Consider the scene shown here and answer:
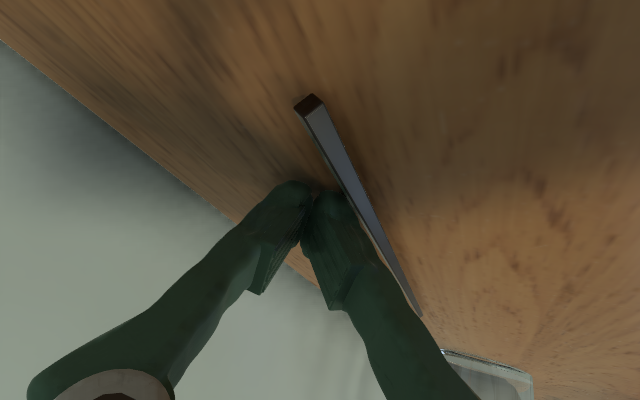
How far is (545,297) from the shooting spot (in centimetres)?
15.6

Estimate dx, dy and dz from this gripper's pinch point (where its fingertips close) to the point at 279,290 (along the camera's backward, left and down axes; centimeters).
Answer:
(-14.3, 3.0, 7.3)

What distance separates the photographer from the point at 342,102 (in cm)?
8.3

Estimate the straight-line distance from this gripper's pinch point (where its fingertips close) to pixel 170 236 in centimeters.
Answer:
9.4

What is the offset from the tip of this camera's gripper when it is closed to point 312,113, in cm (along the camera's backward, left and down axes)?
(5.6, -0.4, -2.7)

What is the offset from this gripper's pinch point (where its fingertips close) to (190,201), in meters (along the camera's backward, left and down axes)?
(-0.058, 0.073, -0.005)

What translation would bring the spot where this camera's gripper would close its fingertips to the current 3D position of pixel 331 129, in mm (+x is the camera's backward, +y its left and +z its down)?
(50, -9, -25)

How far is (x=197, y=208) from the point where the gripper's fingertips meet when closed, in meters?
0.09

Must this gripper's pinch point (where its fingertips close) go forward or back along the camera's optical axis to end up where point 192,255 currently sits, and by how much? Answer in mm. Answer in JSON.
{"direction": "forward", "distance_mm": 61}

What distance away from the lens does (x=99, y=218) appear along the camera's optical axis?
0.491 feet

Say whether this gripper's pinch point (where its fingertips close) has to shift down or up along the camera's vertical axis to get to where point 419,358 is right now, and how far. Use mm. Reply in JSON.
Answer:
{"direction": "down", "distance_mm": 33}

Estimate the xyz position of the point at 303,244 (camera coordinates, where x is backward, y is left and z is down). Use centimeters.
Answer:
(-13.0, 0.7, 1.8)

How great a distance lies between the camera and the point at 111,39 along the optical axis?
3.51 inches

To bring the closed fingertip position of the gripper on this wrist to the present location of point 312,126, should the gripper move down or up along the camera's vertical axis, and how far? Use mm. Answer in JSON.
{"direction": "up", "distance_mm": 25}

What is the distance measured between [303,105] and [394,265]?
0.11 meters

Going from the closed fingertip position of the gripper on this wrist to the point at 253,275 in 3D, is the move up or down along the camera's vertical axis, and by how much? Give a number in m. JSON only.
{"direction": "down", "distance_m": 0.018}

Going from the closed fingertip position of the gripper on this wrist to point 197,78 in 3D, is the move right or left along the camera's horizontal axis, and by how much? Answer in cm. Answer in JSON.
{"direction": "left", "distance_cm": 3.0}

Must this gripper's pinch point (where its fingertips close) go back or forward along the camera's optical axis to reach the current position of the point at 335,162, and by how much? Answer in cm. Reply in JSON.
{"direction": "back", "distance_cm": 4.1}
